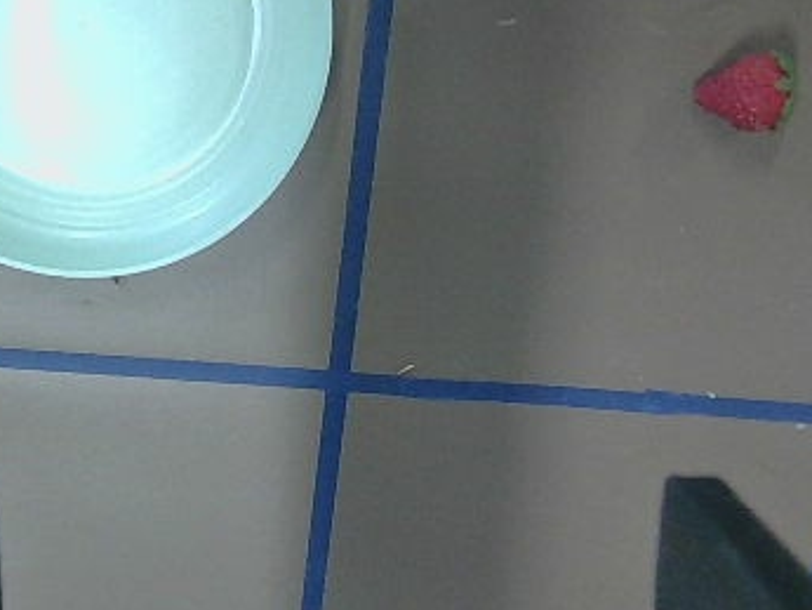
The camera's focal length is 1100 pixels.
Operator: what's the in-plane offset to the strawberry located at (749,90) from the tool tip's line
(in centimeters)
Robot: 17.3 centimeters to the right, 3.9 centimeters up.
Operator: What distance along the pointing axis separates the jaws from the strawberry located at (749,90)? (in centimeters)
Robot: 27.6 centimeters.
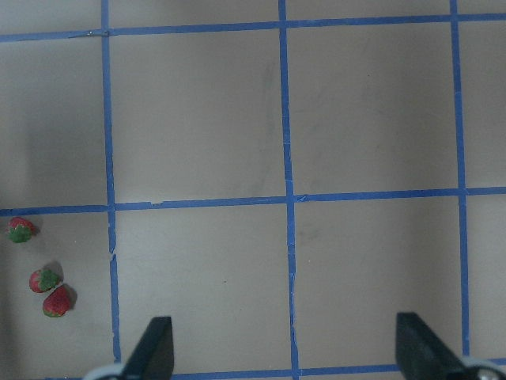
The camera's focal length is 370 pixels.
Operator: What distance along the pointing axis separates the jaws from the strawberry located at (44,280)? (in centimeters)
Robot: 30.4 centimeters.
